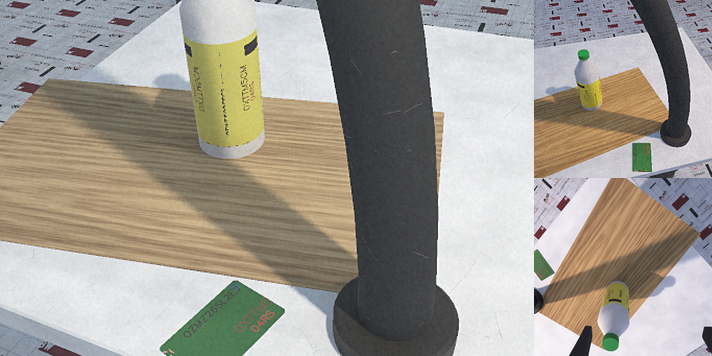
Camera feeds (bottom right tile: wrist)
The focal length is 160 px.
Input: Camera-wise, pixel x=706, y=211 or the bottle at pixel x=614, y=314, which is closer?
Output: bottle at pixel x=614, y=314
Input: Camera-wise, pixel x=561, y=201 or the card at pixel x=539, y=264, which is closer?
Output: card at pixel x=539, y=264
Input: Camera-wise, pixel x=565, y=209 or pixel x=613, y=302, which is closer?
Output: pixel x=613, y=302
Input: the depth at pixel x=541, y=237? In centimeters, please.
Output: 44.9
